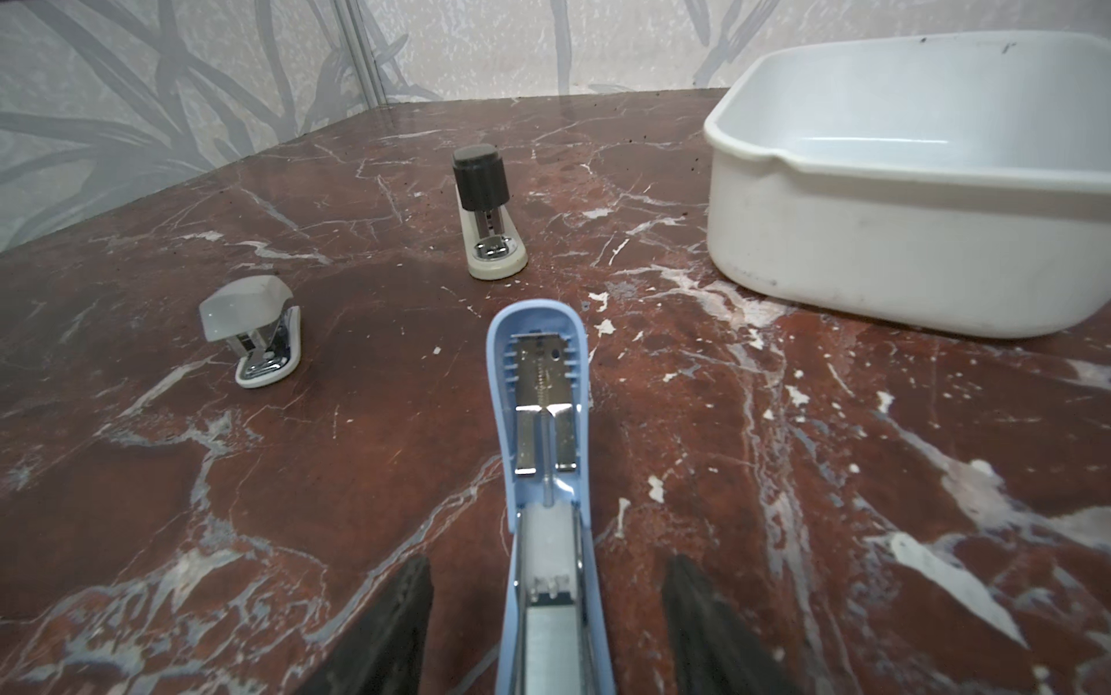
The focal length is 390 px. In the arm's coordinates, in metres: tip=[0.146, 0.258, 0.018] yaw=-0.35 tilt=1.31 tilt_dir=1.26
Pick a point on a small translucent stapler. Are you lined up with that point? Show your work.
Small translucent stapler: pixel (252, 337)
Where the gripper would land if lowered vertically: (538, 576)
Offset right in the image: about -0.131 m
Offset up in the image: about 0.103 m
Image right, in the arm's axes = (cos(yaw), sin(yaw)) = (cos(-0.35), sin(-0.35)) = (0.939, -0.343)
Image up, in the arm's axes = (-sin(yaw), cos(yaw)) = (0.343, 0.939)
Move = offset right * image right + offset up * image up = -0.131 * (0.939, -0.343) + 0.103 * (0.343, 0.939) = (-0.088, 0.142) m
Goal = tip + move = (0.146, 0.258) + (-0.088, 0.142) = (0.058, 0.400) m
Length of the move = sqrt((-0.088)^2 + 0.142^2) = 0.167 m
Lined up (within 0.02 m)? 0.167 >= 0.02, so no
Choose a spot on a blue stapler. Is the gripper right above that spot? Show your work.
Blue stapler: pixel (541, 421)
Where the gripper would land if lowered vertically: (538, 576)
Offset right in the image: about 0.004 m
Offset up in the image: about 0.031 m
Image right, in the arm's axes = (cos(yaw), sin(yaw)) = (cos(-0.35), sin(-0.35)) = (0.939, -0.343)
Image up, in the arm's axes = (-sin(yaw), cos(yaw)) = (0.343, 0.939)
Move = offset right * image right + offset up * image up = 0.004 * (0.939, -0.343) + 0.031 * (0.343, 0.939) = (0.014, 0.028) m
Goal = tip + move = (0.146, 0.258) + (0.014, 0.028) = (0.160, 0.286) m
Length of the move = sqrt(0.014^2 + 0.028^2) = 0.031 m
Lined up (within 0.02 m)? 0.031 >= 0.02, so no
